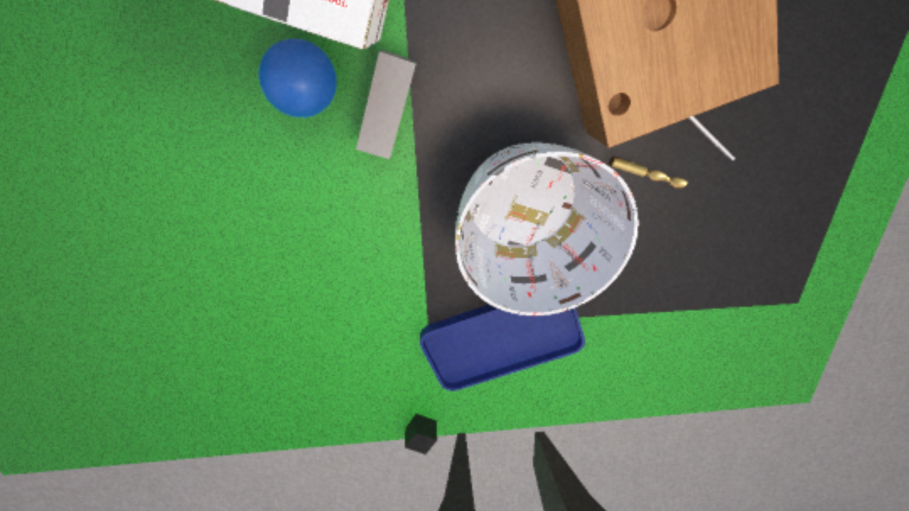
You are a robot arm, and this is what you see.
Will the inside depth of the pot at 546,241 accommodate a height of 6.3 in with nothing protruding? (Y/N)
N.
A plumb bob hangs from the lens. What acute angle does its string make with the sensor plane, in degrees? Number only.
61
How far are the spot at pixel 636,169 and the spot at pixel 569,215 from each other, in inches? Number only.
2.8
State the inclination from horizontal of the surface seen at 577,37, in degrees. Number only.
89
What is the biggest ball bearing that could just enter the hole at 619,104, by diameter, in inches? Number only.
0.7
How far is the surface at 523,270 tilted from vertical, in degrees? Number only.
13
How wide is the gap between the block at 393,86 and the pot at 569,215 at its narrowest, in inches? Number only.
2.7
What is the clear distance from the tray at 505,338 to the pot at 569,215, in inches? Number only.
1.9
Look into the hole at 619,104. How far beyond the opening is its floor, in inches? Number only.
0.7
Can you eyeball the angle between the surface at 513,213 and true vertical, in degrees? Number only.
90
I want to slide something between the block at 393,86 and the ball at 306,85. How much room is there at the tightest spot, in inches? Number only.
1.0
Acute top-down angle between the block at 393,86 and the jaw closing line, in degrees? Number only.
72
